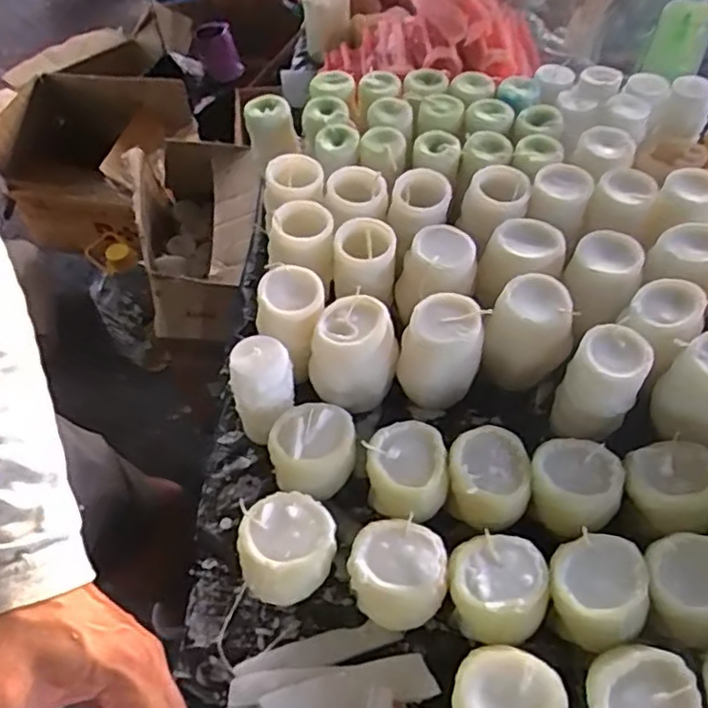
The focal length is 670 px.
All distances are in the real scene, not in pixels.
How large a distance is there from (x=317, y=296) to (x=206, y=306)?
50.1 centimetres

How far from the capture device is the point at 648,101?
799 millimetres

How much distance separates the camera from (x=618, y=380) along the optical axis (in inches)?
21.52

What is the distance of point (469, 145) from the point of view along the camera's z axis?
719 mm

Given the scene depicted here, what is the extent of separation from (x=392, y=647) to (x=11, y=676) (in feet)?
0.921

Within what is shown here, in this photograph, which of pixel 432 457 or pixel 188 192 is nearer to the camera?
pixel 432 457

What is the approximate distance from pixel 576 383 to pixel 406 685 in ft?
0.909

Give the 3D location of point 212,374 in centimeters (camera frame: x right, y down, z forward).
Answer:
(-25.3, 3.7, 118.9)

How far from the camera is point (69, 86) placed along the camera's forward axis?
1.350 meters

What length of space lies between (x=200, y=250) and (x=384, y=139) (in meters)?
0.637

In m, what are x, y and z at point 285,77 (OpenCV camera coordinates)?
(-0.101, -0.409, 0.986)

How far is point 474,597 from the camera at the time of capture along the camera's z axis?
47.8 centimetres

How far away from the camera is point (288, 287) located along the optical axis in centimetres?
58.5

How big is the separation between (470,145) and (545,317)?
0.769ft

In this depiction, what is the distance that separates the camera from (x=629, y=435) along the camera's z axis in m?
0.618

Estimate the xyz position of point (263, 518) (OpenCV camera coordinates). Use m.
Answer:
(-0.068, 0.125, 0.504)

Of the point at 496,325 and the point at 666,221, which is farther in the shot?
the point at 666,221

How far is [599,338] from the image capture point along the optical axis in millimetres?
570

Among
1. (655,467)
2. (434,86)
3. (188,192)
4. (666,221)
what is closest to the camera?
(655,467)

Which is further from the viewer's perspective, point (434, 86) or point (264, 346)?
point (434, 86)

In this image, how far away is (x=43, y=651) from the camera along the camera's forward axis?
12.63 inches

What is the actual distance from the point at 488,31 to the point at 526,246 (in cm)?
35.6

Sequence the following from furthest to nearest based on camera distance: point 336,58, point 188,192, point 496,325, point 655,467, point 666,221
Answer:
point 188,192 > point 336,58 > point 666,221 > point 496,325 > point 655,467
